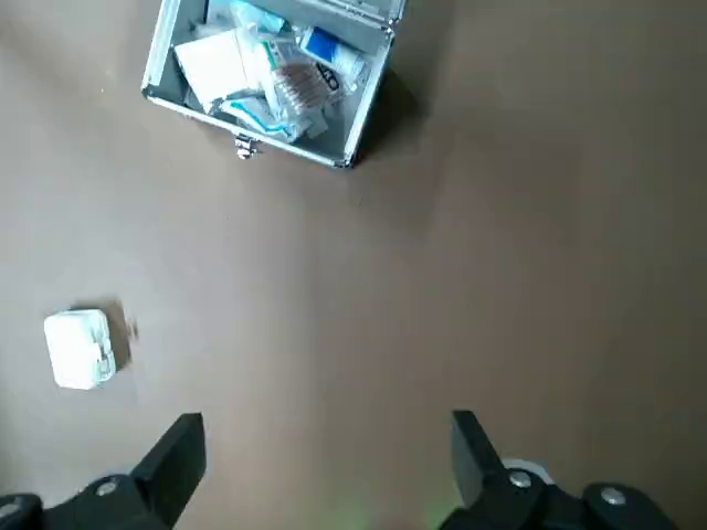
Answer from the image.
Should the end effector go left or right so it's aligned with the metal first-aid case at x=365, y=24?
Hmm, right.
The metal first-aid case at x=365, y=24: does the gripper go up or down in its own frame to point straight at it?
Move the gripper up.
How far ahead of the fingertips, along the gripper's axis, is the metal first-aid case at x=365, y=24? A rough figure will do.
35 cm in the pointing direction.
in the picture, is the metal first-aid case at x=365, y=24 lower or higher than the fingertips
In the picture, the metal first-aid case at x=365, y=24 appears higher than the fingertips.
